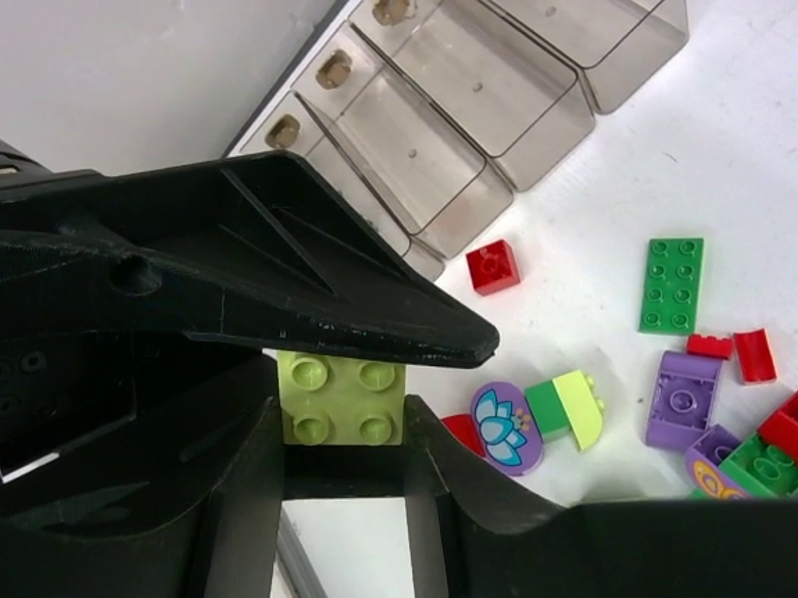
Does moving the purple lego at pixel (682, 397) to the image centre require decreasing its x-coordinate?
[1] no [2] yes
2

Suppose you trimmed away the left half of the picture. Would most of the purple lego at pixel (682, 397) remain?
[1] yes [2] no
1

